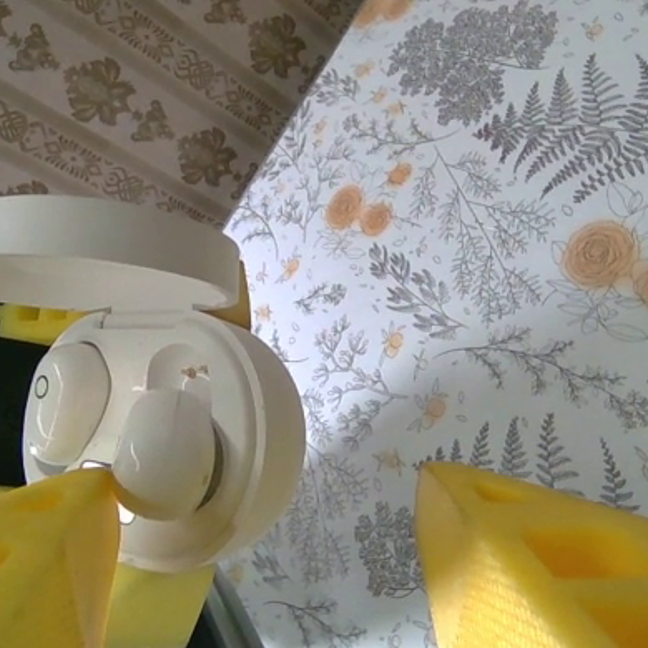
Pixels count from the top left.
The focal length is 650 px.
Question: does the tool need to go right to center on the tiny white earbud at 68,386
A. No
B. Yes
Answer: A

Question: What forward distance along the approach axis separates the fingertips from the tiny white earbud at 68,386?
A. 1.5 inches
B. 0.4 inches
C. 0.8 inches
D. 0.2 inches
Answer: C

